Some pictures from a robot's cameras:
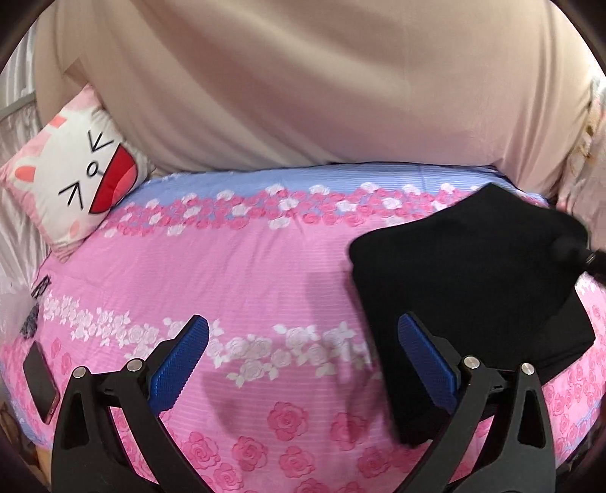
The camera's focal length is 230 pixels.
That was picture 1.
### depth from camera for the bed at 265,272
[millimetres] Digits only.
301

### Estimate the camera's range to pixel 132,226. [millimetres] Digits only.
398

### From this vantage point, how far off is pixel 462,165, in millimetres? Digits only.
484

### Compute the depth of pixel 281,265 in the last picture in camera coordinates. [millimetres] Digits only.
308

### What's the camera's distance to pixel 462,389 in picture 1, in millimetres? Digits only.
53

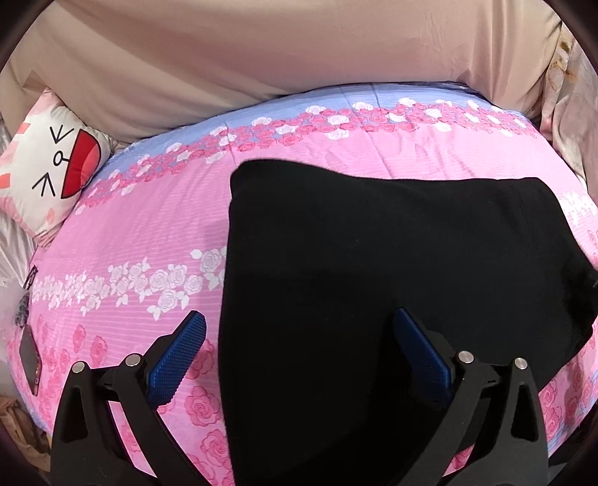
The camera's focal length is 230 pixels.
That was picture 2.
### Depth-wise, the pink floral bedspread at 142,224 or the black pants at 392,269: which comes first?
black pants

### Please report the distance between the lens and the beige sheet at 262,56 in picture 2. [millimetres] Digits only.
301

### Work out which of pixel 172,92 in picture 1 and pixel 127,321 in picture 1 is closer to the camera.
pixel 127,321 in picture 1

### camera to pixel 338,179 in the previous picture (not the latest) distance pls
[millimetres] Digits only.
472

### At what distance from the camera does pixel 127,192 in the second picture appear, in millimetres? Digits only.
333

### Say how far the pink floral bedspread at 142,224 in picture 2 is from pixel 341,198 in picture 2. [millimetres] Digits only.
267

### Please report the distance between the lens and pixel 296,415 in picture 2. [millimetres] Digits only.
84

